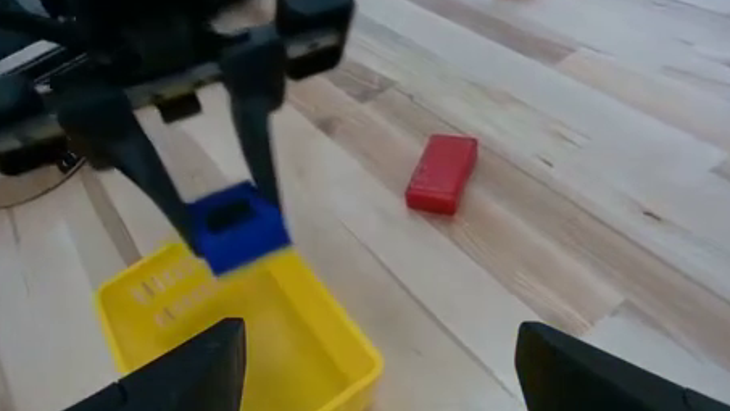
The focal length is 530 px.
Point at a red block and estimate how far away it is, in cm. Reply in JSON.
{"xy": [442, 171], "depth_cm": 36.5}
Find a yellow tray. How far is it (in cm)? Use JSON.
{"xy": [313, 357], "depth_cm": 31.9}
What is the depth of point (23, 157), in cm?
24.5
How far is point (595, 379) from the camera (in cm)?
7.9
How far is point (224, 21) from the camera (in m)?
0.603
